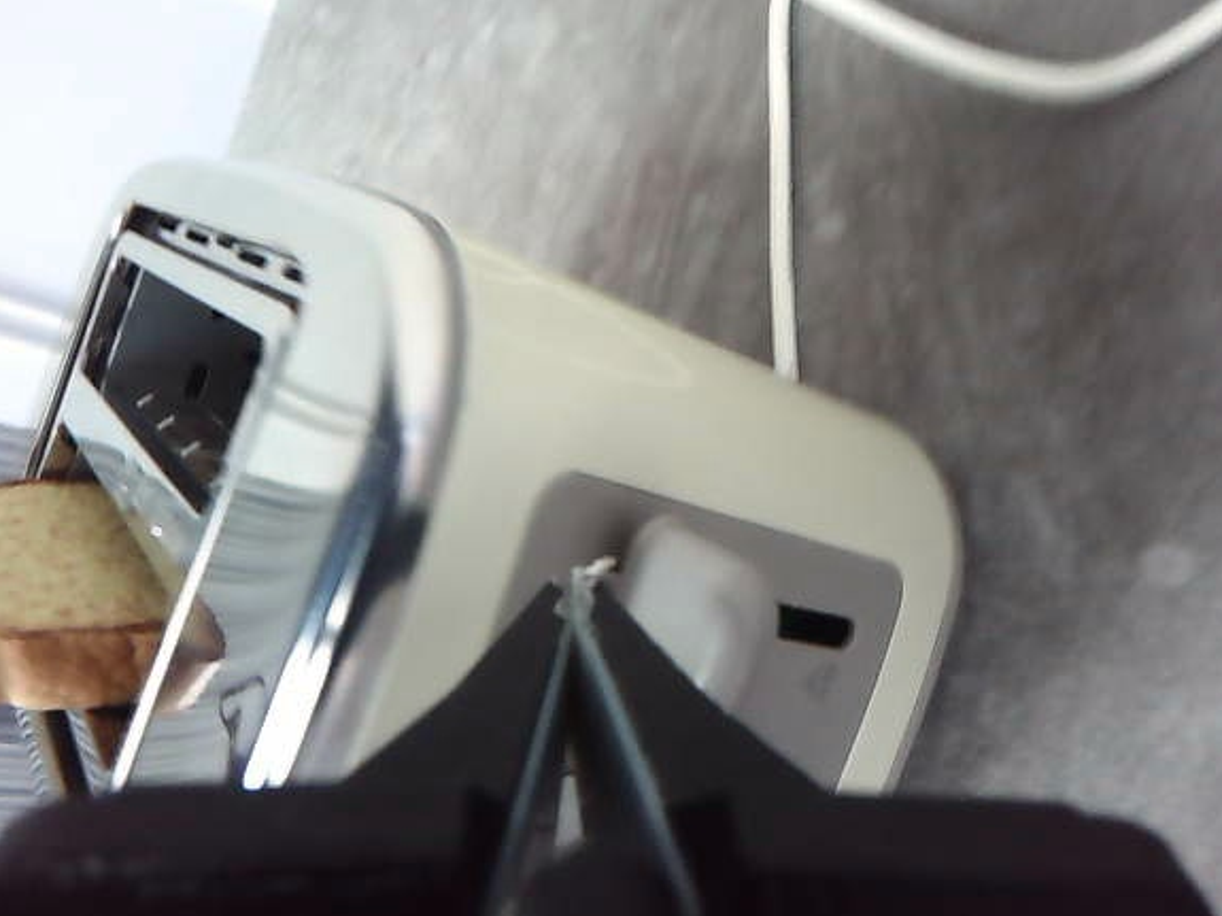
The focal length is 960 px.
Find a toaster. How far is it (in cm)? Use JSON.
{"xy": [360, 426], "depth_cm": 14.8}
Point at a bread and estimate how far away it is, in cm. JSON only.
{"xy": [28, 602], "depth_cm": 22.4}
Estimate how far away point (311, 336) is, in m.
0.166
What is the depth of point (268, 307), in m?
0.183
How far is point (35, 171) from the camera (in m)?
1.068
